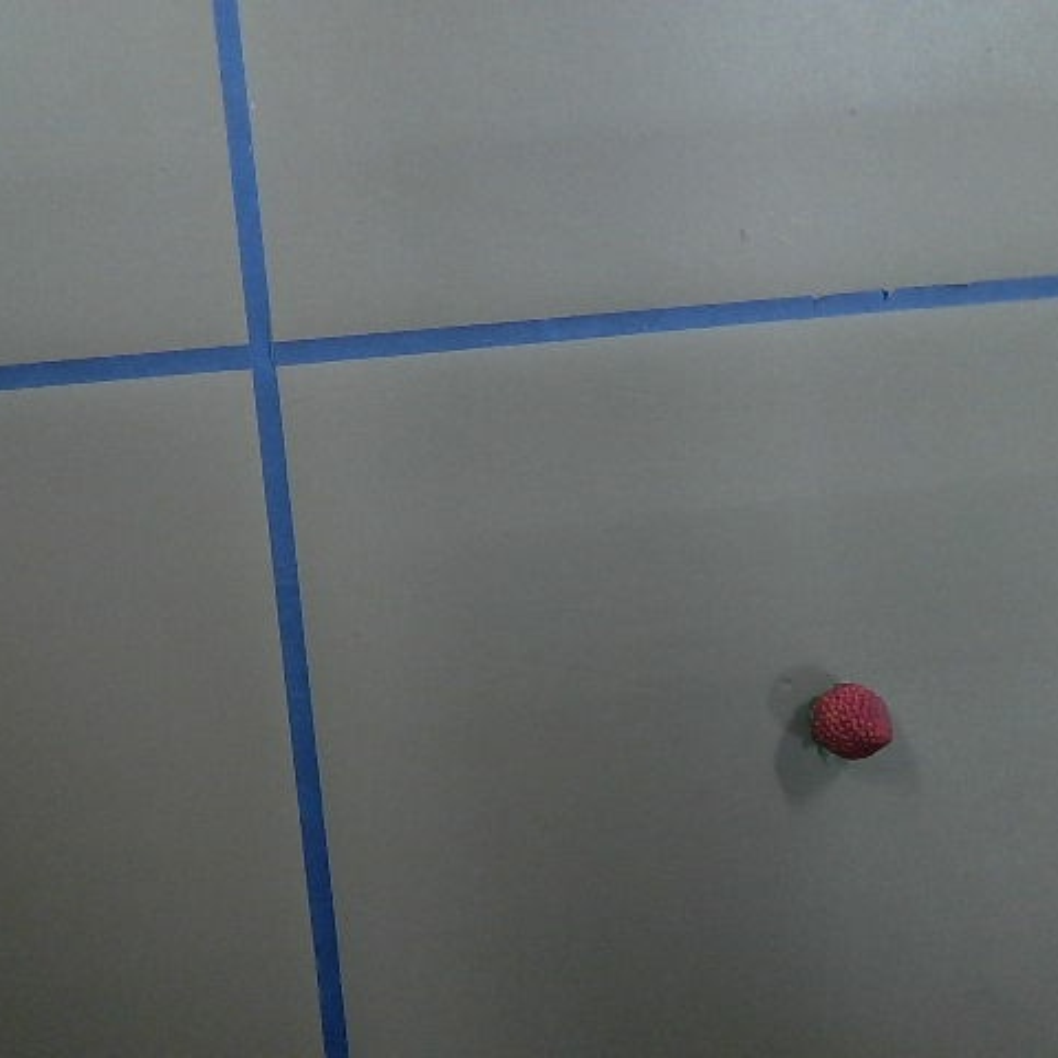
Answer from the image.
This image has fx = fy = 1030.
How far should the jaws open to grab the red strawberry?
about 1.2 inches
